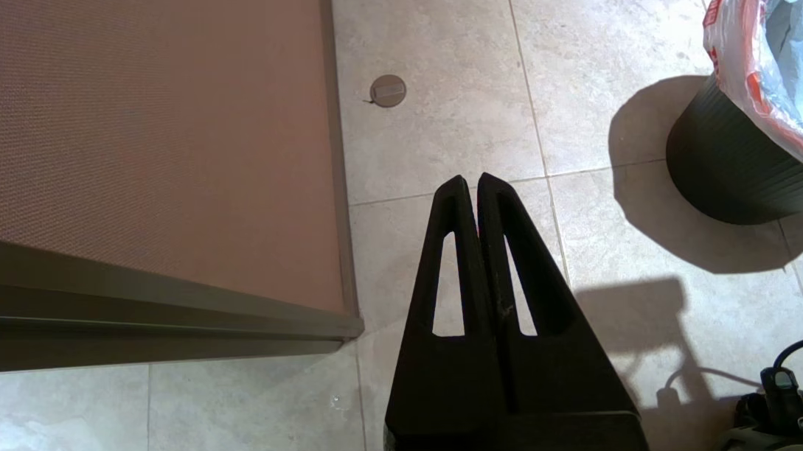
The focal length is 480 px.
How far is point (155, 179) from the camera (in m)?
0.243
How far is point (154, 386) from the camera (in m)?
0.662
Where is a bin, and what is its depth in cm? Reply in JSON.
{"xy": [739, 169], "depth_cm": 54.8}
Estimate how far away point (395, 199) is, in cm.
72.4
